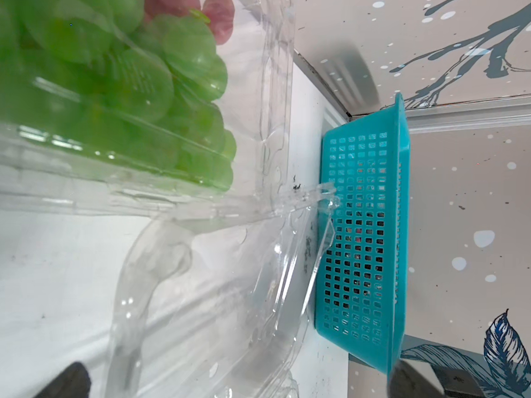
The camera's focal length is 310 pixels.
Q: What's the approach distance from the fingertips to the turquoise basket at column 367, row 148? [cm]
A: 33.1
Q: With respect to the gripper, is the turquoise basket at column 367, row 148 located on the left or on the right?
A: right
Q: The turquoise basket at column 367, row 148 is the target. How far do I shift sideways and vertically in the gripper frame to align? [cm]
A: right by 17.4; down by 3.8
